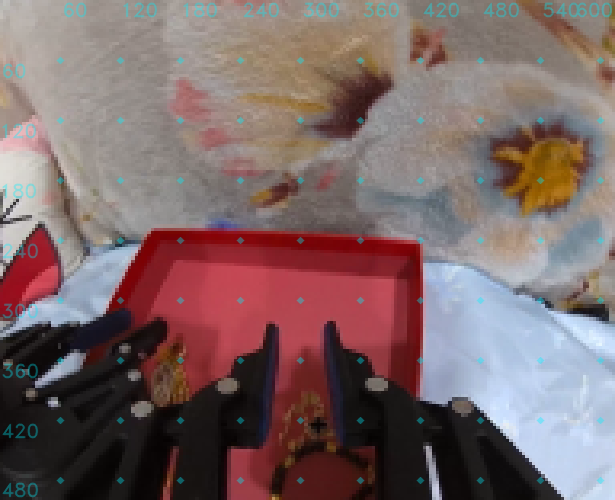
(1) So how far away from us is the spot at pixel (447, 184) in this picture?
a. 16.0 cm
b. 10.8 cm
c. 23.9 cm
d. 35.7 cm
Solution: a. 16.0 cm
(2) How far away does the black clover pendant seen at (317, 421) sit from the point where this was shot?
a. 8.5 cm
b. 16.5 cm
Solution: b. 16.5 cm
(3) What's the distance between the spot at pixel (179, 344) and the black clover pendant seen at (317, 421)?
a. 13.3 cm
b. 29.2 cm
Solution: a. 13.3 cm
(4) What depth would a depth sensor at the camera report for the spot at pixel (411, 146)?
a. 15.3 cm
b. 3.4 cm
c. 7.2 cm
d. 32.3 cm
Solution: a. 15.3 cm
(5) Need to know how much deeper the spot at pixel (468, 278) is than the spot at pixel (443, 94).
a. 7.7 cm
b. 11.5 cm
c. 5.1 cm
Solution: a. 7.7 cm
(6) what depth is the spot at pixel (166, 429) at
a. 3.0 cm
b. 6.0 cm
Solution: b. 6.0 cm
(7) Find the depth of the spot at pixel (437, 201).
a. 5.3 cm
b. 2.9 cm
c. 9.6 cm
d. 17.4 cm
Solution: d. 17.4 cm
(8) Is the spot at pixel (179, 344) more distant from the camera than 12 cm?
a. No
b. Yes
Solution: b. Yes
